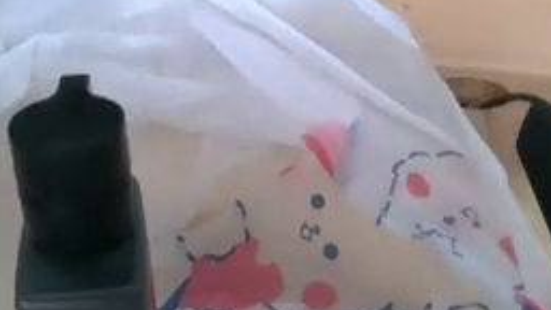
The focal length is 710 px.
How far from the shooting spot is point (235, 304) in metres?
0.314

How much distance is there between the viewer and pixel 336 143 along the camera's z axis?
12.03 inches

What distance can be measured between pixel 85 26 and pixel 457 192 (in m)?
0.160

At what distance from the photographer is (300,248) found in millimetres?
325

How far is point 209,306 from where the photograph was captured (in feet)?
1.028

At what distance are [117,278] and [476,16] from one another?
387mm

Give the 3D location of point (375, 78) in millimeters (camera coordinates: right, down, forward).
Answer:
(38, -31, 287)

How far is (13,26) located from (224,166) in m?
0.121

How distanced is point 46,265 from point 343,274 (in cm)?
17.0

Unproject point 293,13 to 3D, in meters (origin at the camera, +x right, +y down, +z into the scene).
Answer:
(0.006, -0.058, 0.289)

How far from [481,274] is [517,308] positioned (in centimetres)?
2.1

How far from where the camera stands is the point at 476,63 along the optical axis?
51.2cm

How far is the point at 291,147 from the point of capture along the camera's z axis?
1.043 ft

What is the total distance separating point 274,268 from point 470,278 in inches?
3.90

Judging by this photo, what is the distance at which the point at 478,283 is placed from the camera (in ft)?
0.806

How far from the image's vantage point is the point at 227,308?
0.312m

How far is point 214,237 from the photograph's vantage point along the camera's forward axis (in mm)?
330

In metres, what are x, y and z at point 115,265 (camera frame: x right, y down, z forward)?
(-0.042, 0.029, 0.178)
